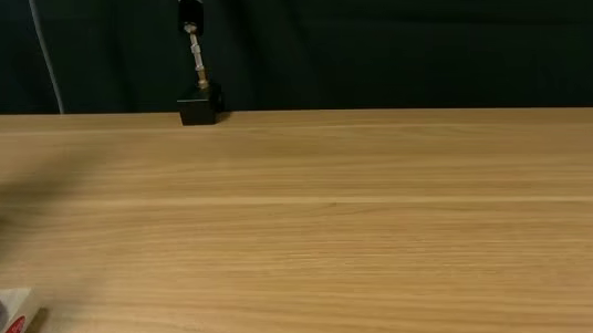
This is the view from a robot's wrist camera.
> Can you estimate how wide the small black block at (200,105) actually is in cm? Tell me briefly.
Maybe 6.2 centimeters.
> How far from the camera would you say the small black block at (200,105) is in cm? Answer in a sentence.
It's about 56.4 centimeters away.
